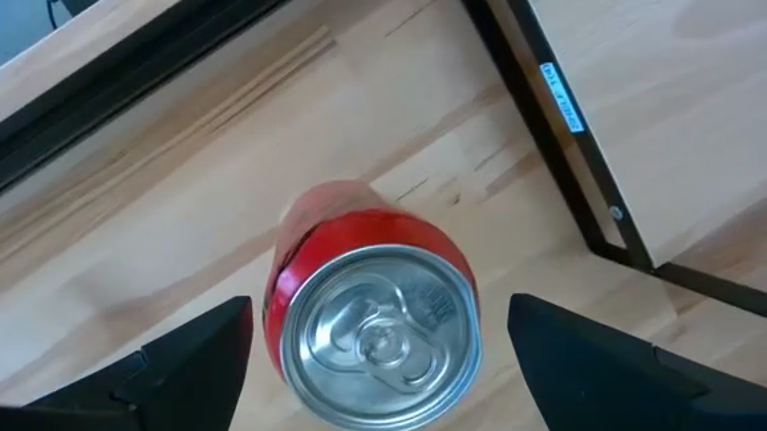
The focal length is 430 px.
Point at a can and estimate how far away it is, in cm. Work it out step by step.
Pixel: (370, 309)
Edge pixels: (310, 408), (426, 221)
Size in pixels = sqrt((426 - 310)^2 + (408 - 221)^2) = 220 px
Real size: about 5.7 cm
Depth = focal length * real size / size in pixels = 430 * 5.7 / 220 = 11.1 cm
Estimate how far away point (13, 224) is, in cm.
21.0
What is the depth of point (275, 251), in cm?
22.7
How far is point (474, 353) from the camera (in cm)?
11.3
